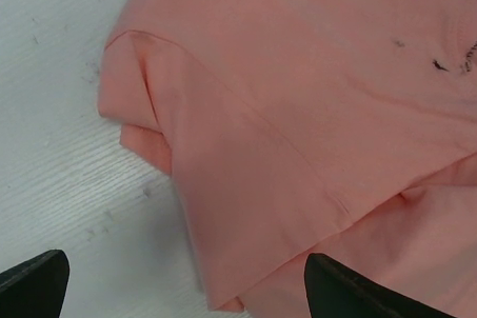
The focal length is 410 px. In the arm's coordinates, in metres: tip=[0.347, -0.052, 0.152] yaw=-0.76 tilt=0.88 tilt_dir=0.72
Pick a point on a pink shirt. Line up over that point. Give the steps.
Pink shirt: at (339, 106)
Going straight down, the gripper lands at: (172, 237)
Offset right in the picture ~ 0.112 m
Offset up in the picture ~ 0.088 m
Picture right, in the arm's axes = (cos(yaw), sin(yaw)) = (cos(-0.76), sin(-0.76)) = (0.725, -0.689)
Picture up, in the arm's axes = (-sin(yaw), cos(yaw)) = (0.689, 0.725)
Move = offset right * picture right + offset up * picture up = 0.112 * (0.725, -0.689) + 0.088 * (0.689, 0.725) = (0.142, -0.013) m
New position = tip + move = (0.347, -0.052) + (0.142, -0.013) = (0.489, -0.065) m
Length of the move = sqrt(0.142**2 + (-0.013)**2) = 0.143 m
Lined up before the move (within 0.02 m)? 0.143 >= 0.02, so no
